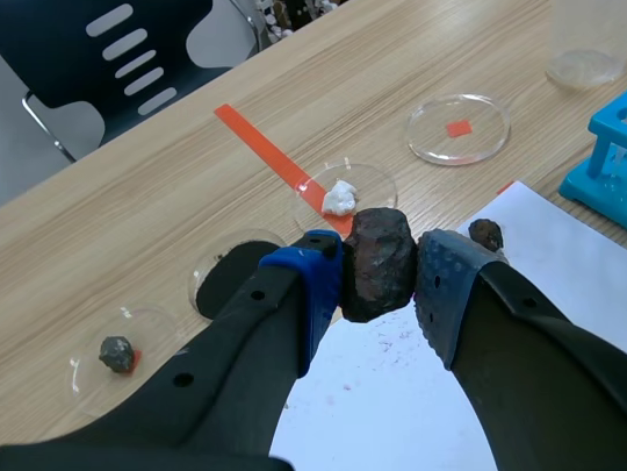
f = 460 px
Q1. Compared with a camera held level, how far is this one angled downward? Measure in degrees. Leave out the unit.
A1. 49

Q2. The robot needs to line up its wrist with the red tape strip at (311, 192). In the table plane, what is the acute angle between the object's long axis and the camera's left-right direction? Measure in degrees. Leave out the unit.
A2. 56

